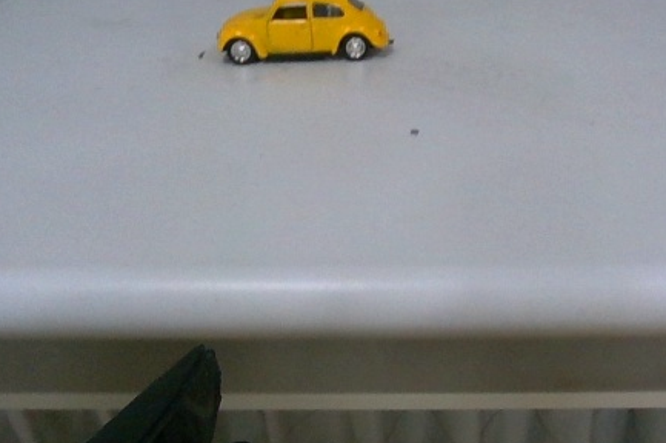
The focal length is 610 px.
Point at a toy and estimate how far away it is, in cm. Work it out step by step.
Location: (313, 19)
Edge pixels: (222, 26), (382, 20)
Size in the image = √((382 − 222)² + (26 − 20)²) = 160 px
True size ≈ 11.5 cm
Depth = focal length × true size / size in the image = 610 × 11.5 / 160 = 43.8 cm
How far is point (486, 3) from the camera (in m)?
0.572
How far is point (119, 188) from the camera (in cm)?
30.5
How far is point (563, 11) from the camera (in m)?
0.554
